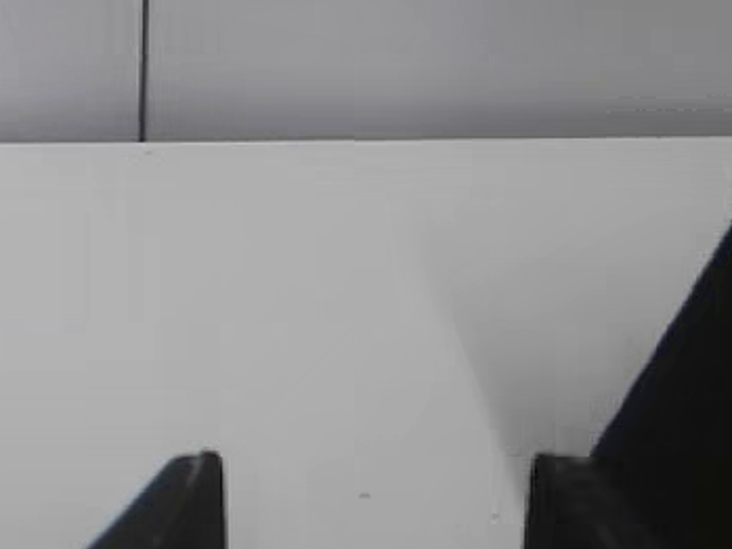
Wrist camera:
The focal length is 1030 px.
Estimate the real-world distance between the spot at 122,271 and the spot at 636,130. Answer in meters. ~0.290 m
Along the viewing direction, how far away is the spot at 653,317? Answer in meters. ~0.392 m
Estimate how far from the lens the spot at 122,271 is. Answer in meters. ~0.359 m
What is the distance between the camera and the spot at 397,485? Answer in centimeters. ~30.6 cm
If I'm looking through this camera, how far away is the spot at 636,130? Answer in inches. ~20.8 in
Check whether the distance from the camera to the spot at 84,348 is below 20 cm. No
